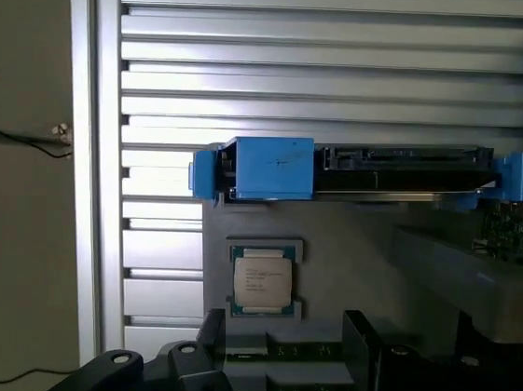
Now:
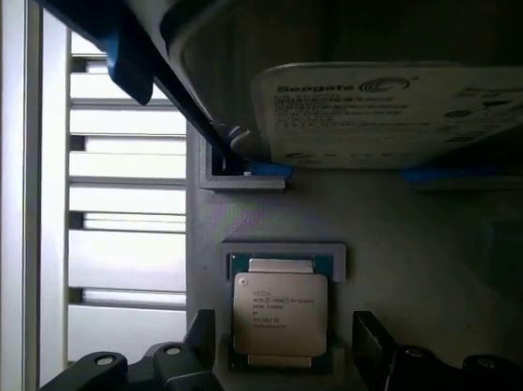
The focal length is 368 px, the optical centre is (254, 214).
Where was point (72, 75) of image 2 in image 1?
[122, 126]
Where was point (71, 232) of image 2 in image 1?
[124, 231]
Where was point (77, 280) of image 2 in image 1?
[129, 263]
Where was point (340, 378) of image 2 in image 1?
[299, 319]
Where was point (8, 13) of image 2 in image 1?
[77, 83]
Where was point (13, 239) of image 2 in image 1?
[85, 237]
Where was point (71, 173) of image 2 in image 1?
[123, 193]
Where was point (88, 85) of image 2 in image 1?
[133, 133]
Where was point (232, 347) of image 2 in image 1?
[234, 303]
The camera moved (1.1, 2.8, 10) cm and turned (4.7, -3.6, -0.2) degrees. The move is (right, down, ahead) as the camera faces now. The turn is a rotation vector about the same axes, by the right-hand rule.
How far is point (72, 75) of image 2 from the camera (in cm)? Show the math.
In image 1: (122, 126)
Lens distortion: small
Without the rotation = (122, 126) rotated by (-4.7, 3.6, 0.2) degrees = (150, 158)
Parallax in y = 158 - 75 = 83 px
Pixels from centre = 158 - 214 = -56 px
Depth = (focal length · move down - pixels from centre · move ahead) / parallax = (368 · 2.8 - (-56) · 10) / 83 = (1030.4 - (-560)) / 83 = 1590.4 / 83 = 19.2 cm
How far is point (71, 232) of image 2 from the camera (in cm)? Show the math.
In image 1: (124, 231)
Lens distortion: small
Without the rotation = (124, 231) rotated by (-4.7, 3.6, 0.2) degrees = (149, 260)
Parallax in x = 149 - 71 = 78 px
Pixels from centre = 149 - 254 = -105 px
Depth = (focal length · move right - pixels from centre · move ahead) / parallax = (368 · 1.1 - (-105) · 10) / 78 = (404.8 - (-1050)) / 78 = 1454.8 / 78 = 18.7 cm
